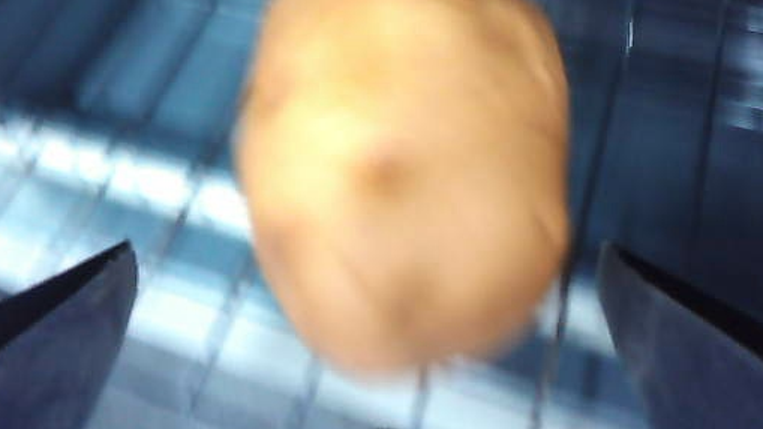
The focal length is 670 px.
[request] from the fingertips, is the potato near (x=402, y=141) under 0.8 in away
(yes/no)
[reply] no
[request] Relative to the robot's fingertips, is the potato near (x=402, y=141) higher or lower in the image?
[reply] higher
